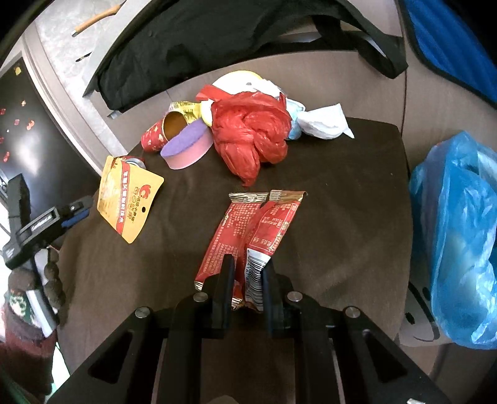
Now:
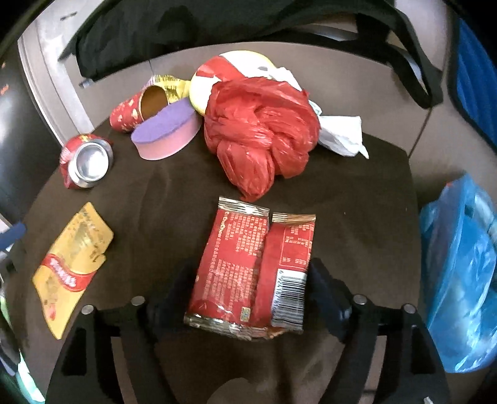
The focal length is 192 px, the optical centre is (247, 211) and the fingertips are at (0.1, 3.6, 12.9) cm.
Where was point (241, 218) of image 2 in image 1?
[241, 207]
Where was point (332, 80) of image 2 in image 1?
[315, 77]
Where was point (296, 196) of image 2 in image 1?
[285, 179]
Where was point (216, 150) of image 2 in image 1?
[221, 152]
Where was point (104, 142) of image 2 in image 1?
[138, 160]
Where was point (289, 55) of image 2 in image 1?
[275, 65]
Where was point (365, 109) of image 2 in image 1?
[349, 96]
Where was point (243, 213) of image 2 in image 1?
[246, 202]
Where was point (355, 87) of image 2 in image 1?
[335, 78]
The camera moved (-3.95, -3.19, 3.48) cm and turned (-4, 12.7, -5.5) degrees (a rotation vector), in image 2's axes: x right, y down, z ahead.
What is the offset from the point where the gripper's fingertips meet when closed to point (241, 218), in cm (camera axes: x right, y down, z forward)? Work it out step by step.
In image 1: (241, 207)
Lens distortion: small
Without the rotation = (241, 207) rotated by (4, -12.7, 5.5) degrees = (198, 190)
Disparity in x = 198 − 241 = -43 px
Pixels from centre = 198 − 247 = -49 px
Depth = (focal length × move right − pixels from centre × move ahead) / disparity = (192 × (-3.95) − (-49) × 3.48) / (-43) = (-758.4 − (-170.52)) / (-43) = -587.88 / (-43) = 13.7 cm
Right of the camera = (x − centre x) × depth / focal length = (241 − 247) × 13.7 / 192 = -0.4 cm
Down from the camera = (y − centre y) × depth / focal length = (218 − 211) × 13.7 / 192 = 0.5 cm
From the fingertips = (right, down, depth) − fingertips = (-0.4, 0.5, 13.7) − (0.1, 3.6, 12.9) = (-0.5, -3.1, 0.8) cm
If I closed now, would that point be between the fingertips? no
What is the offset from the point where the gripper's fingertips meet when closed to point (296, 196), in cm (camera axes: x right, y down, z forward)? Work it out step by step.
In image 1: (285, 179)
Lens distortion: small
Without the rotation = (285, 179) rotated by (4, -12.7, 5.5) degrees = (246, 168)
Disparity in x = 246 − 296 = -50 px
Pixels from centre = 246 − 247 = -1 px
Depth = (focal length × move right − pixels from centre × move ahead) / disparity = (192 × (-3.95) − (-1) × 3.48) / (-50) = (-758.4 − (-3.48)) / (-50) = -754.92 / (-50) = 15.1 cm
Right of the camera ≈ 4.0 cm
Down from the camera ≈ -1.1 cm
From the fingertips = (right, down, depth) − fingertips = (4.0, -1.1, 15.1) − (0.1, 3.6, 12.9) = (3.9, -4.7, 2.2) cm
If I closed now, would that point be between the fingertips? no
